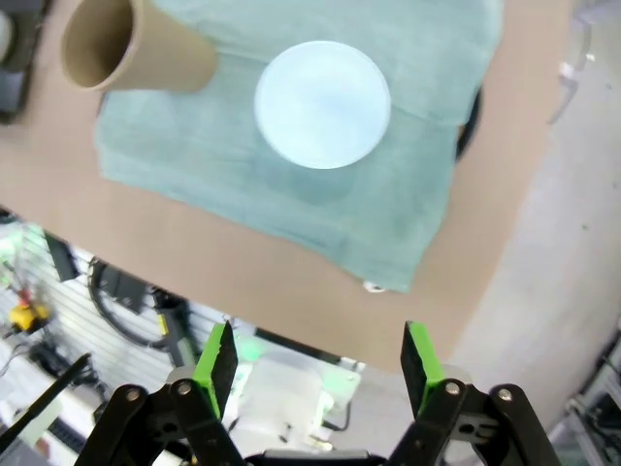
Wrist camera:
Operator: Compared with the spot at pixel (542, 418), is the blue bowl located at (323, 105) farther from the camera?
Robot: No.
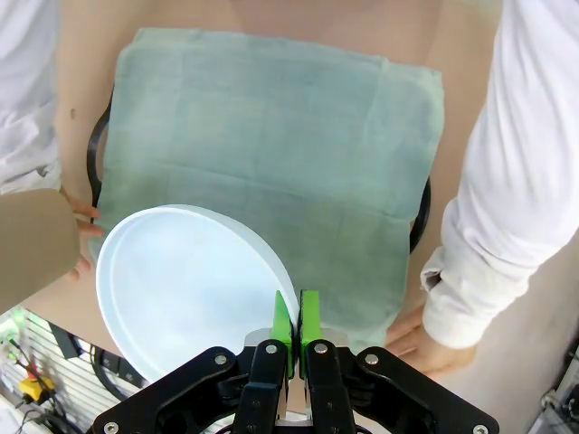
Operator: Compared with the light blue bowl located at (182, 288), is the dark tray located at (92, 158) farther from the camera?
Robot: Yes.
